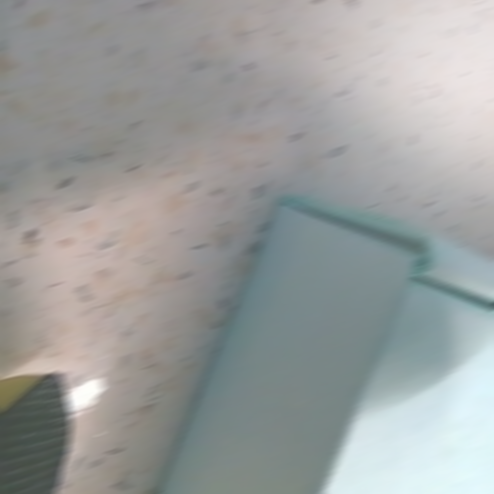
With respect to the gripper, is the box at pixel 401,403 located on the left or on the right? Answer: right
